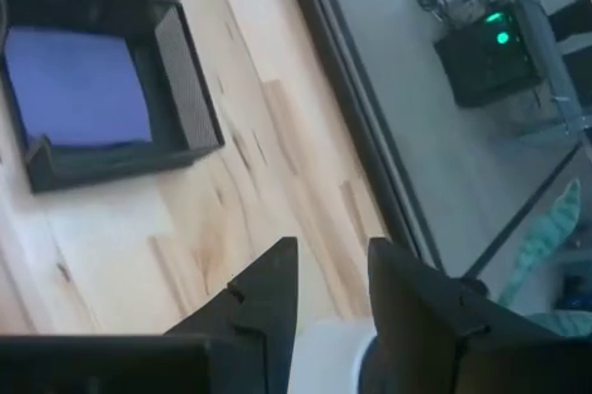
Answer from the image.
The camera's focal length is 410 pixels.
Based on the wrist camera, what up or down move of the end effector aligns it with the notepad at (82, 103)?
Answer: 13 mm up
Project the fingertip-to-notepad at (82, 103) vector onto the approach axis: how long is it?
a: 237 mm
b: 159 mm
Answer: b: 159 mm
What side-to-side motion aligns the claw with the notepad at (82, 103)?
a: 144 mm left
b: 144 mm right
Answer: a: 144 mm left
